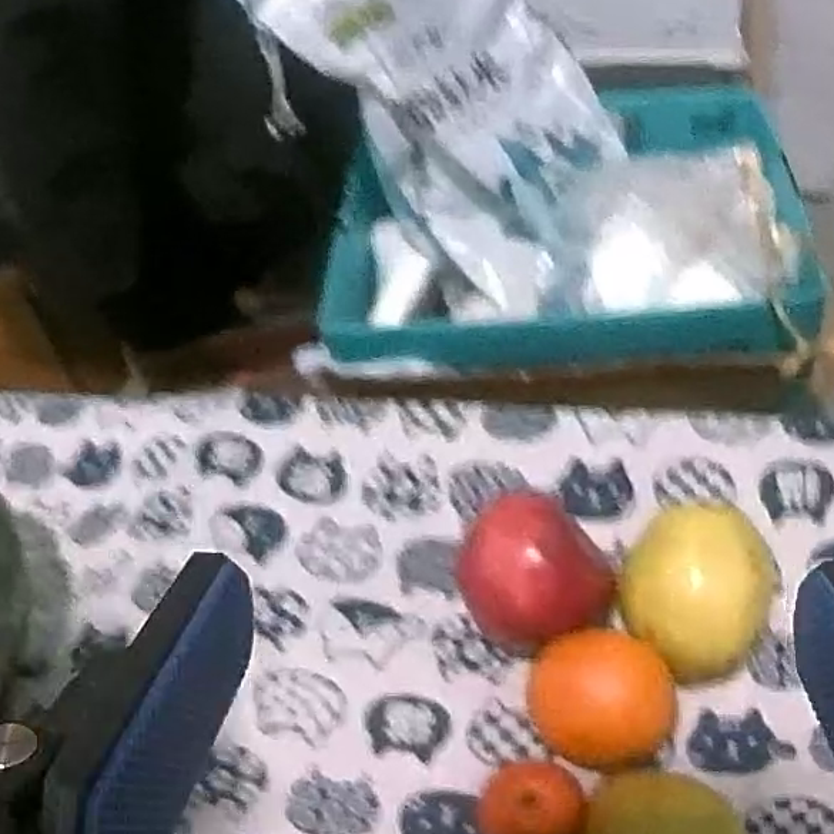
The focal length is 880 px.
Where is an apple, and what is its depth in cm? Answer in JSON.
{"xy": [531, 572], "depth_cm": 36.0}
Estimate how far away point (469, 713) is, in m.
0.38
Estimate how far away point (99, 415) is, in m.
0.52
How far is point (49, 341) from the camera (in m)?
0.96
